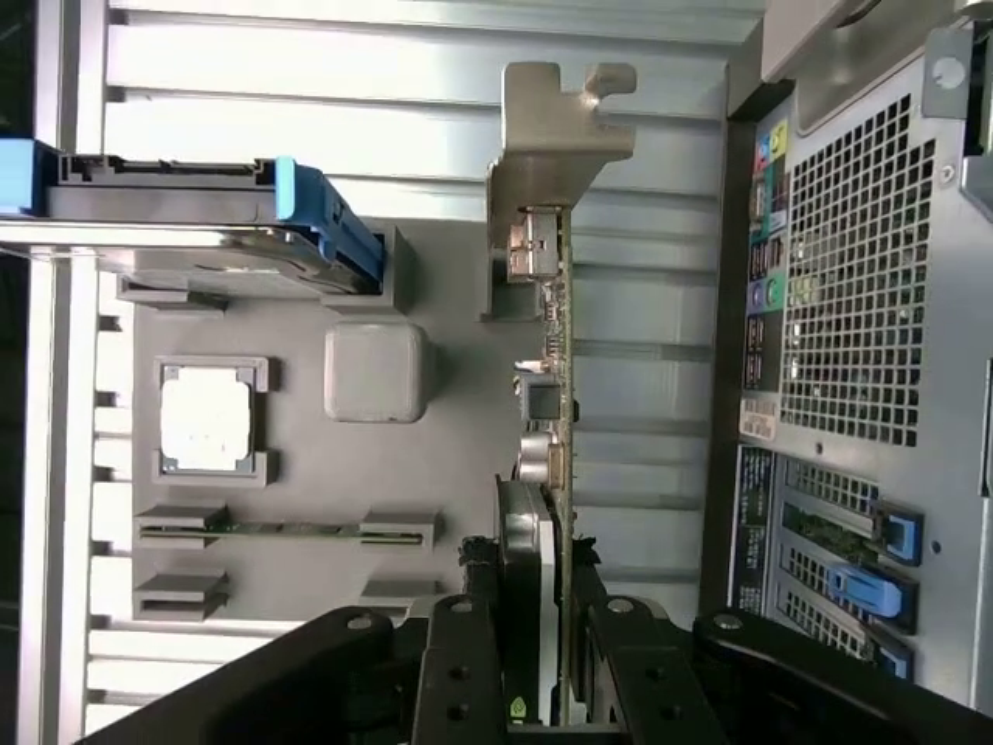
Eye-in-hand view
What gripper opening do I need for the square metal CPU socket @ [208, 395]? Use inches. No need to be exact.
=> 2 inches
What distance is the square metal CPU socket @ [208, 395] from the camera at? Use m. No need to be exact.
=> 0.30 meters
